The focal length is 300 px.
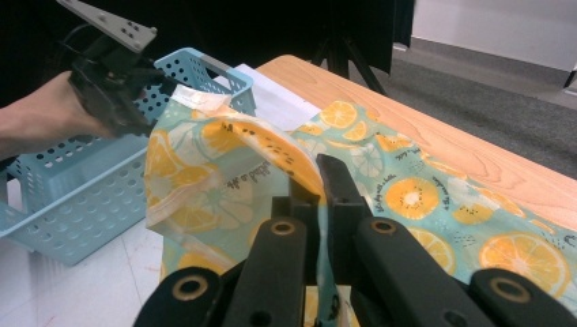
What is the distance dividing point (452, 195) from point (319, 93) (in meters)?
0.277

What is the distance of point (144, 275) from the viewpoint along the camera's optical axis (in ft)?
0.951

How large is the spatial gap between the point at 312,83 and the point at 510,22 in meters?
1.272

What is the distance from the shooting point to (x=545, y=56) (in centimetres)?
122.7

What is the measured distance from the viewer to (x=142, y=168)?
0.304m

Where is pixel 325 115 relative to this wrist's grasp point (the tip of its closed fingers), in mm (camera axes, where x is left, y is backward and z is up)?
(-40, -265, 71)

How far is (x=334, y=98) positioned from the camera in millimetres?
463

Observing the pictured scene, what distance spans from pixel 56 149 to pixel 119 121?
17.9cm

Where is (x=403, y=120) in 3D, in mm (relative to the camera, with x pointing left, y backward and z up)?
(-157, -397, 59)

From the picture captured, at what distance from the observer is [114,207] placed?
313 millimetres

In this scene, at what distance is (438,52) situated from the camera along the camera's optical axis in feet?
5.141

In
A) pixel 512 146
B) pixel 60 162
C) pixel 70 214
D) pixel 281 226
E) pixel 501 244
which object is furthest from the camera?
pixel 512 146

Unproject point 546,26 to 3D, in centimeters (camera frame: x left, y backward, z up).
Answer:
(-103.5, -117.4, 54.9)

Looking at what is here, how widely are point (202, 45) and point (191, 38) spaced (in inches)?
1.91

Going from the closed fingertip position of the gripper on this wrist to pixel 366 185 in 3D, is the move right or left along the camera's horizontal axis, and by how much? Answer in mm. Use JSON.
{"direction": "right", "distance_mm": 73}

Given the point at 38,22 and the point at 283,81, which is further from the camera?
the point at 38,22

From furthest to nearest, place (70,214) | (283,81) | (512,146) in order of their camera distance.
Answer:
(512,146), (283,81), (70,214)

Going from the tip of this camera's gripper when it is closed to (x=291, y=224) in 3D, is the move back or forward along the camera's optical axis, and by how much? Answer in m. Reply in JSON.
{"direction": "back", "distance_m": 0.041}

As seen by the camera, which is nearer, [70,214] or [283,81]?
[70,214]

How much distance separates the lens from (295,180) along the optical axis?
0.088 meters

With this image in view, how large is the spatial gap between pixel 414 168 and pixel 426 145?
0.254 feet

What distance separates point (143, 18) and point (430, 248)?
112.4cm

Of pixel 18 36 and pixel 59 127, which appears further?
pixel 18 36

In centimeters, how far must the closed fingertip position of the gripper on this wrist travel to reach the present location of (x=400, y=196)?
20.4

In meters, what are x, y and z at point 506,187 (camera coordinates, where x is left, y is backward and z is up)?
(-0.222, -0.296, -0.023)

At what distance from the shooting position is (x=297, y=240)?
0.216 feet

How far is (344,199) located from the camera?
78 mm
